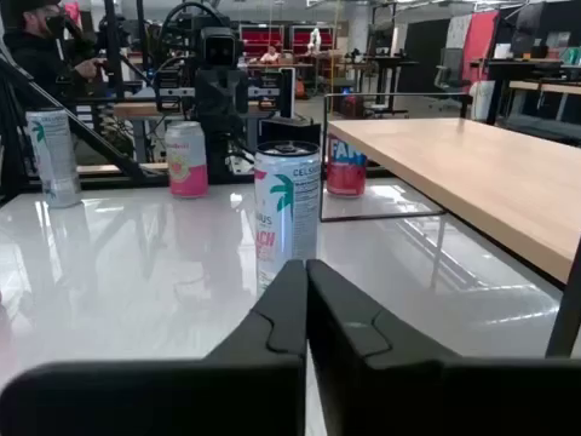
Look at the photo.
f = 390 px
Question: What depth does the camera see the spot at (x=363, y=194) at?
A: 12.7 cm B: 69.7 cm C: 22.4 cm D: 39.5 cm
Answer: B

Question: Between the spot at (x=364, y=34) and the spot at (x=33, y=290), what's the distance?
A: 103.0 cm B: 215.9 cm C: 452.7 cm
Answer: C

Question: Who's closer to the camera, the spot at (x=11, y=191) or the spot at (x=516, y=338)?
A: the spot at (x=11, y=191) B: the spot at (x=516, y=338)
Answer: B

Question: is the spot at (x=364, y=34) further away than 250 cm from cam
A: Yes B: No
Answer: A

